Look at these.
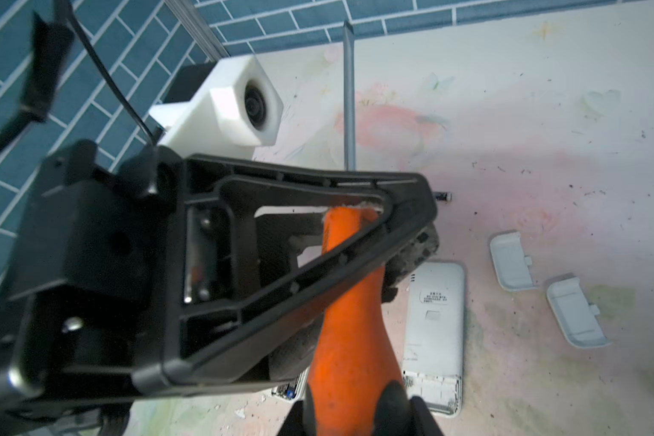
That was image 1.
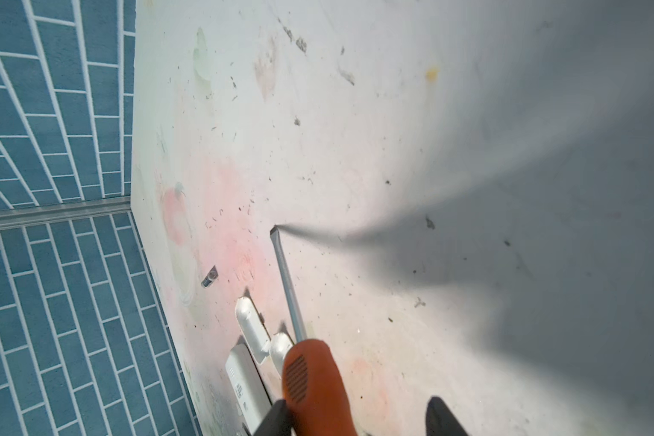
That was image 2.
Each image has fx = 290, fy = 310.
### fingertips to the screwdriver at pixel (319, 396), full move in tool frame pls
Left 0.4 in, up 0.5 in and back 0.1 in.

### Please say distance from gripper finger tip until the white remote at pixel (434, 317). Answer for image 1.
8.0 in.

